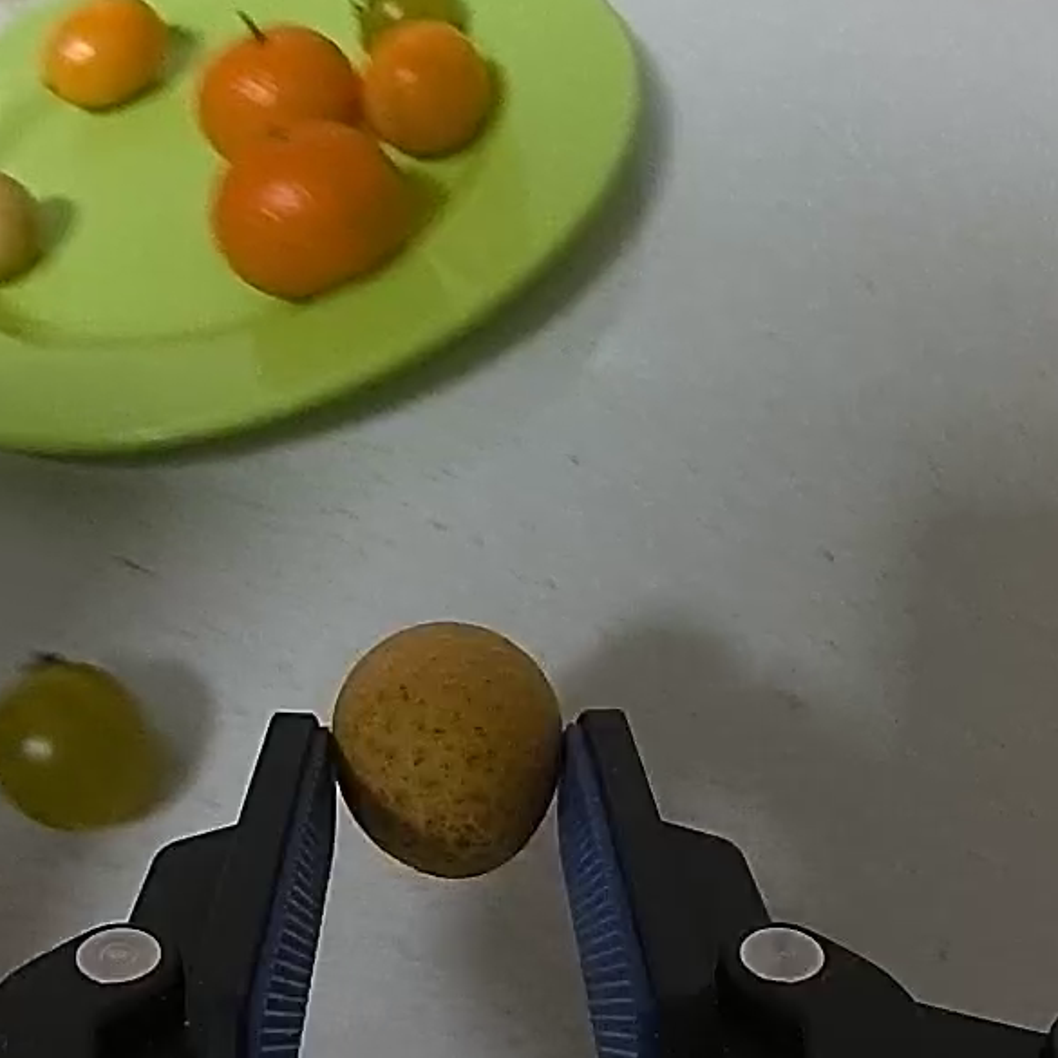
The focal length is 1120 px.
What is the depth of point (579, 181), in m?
0.23
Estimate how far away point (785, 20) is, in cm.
29.7
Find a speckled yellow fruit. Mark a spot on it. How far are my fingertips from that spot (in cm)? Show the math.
Where the fingertips would meet: at (452, 753), depth ≈ 12.9 cm
Speckled yellow fruit: at (449, 771), depth ≈ 10.7 cm
Ahead = object depth - fingertip depth = 10.7 - 12.9 = -2.2 cm
Right of the fingertips ≈ -0.1 cm
Down from the fingertips ≈ -0.4 cm
Straight-line distance = sqrt(ahead^2 + right^2 + down^2) = sqrt((-2.2)^2 + (-0.1)^2 + (-0.4)^2) = 2.2 cm
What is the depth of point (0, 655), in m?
0.20
